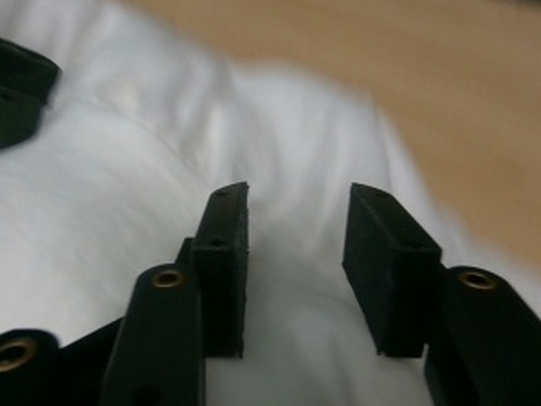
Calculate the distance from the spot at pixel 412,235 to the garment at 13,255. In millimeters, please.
~193 millimeters

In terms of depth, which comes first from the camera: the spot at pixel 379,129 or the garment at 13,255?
the garment at 13,255

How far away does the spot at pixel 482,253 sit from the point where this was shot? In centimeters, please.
~19.2 centimeters

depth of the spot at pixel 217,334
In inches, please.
~3.2 inches

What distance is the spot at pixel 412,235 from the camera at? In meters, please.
~0.082 meters

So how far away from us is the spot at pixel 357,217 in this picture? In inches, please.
~4.1 inches

